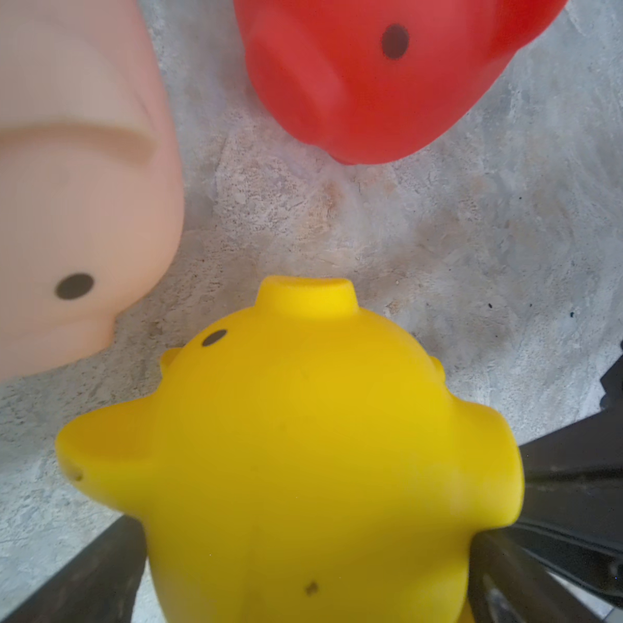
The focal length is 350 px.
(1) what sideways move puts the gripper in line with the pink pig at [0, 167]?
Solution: For the pink pig at [0, 167]: 2.0 inches left.
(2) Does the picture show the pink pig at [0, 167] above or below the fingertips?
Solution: The pink pig at [0, 167] appears above the fingertips in the picture.
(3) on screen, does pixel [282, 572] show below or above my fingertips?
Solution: Pixel [282, 572] appears below the fingertips in the camera image.
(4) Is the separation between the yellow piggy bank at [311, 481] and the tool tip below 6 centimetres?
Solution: yep
